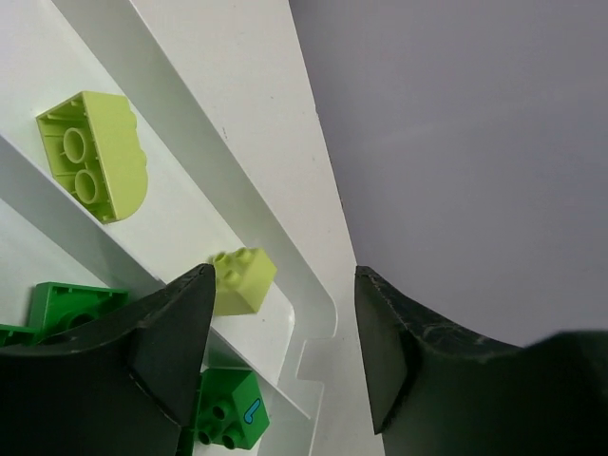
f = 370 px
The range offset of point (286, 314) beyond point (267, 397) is 60 millimetres.
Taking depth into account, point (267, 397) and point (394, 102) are 340 millimetres apart.
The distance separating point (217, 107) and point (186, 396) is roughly 191 millimetres.
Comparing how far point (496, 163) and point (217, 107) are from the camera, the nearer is point (217, 107).
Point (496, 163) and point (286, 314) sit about 283 millimetres from each other.
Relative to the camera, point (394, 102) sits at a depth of 419 millimetres.
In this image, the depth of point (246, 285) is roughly 197 millimetres.
